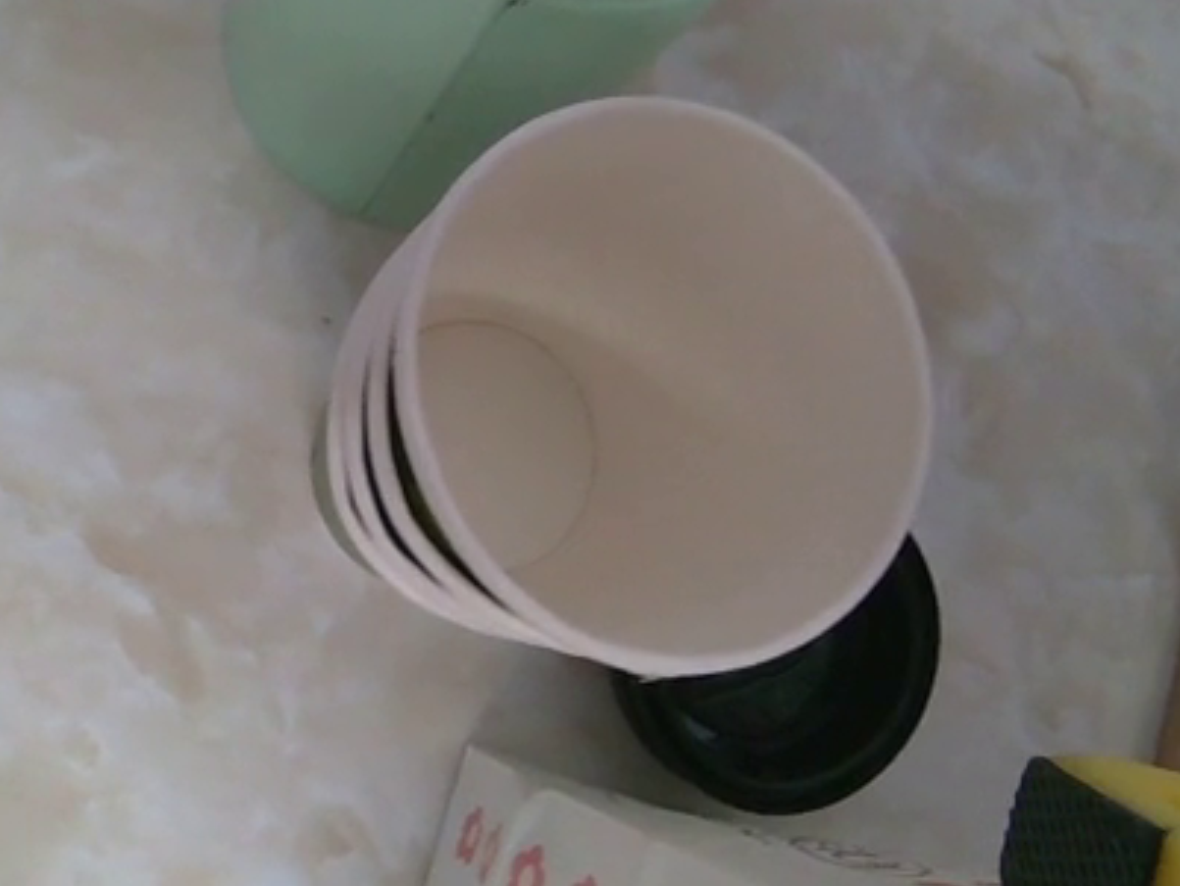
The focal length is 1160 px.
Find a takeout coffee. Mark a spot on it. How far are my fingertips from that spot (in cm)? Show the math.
Where the fingertips would meet: at (440, 806), depth ~ 9.4 cm
Takeout coffee: at (804, 704), depth ~ 31.2 cm
Forward = object depth - fingertip depth = 31.2 - 9.4 = 21.8 cm
Right of the fingertips ~ 10.0 cm
Down from the fingertips ~ 5.3 cm
Straight-line distance = sqrt(forward**2 + right**2 + down**2) = sqrt(21.8**2 + 10.0**2 + 5.3**2) = 24.6 cm
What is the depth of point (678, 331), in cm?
24.1
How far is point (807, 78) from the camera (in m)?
0.378
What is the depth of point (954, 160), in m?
0.387
